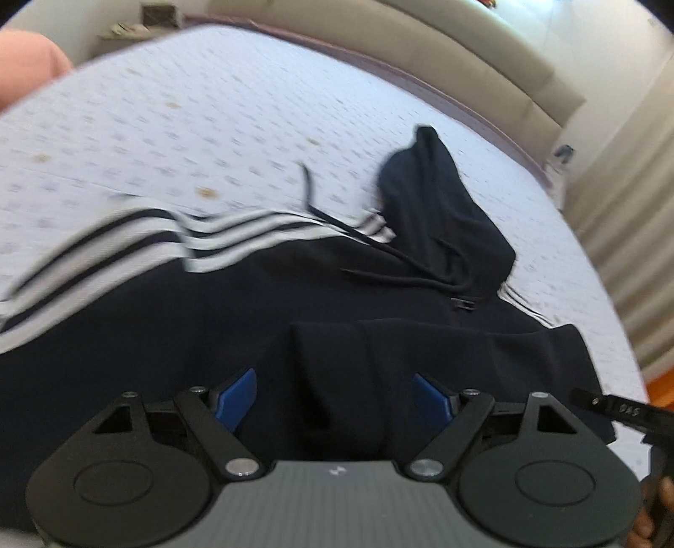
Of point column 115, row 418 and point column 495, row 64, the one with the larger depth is point column 495, row 64.
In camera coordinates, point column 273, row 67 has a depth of 0.552 m.
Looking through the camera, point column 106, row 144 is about 0.245 m away.
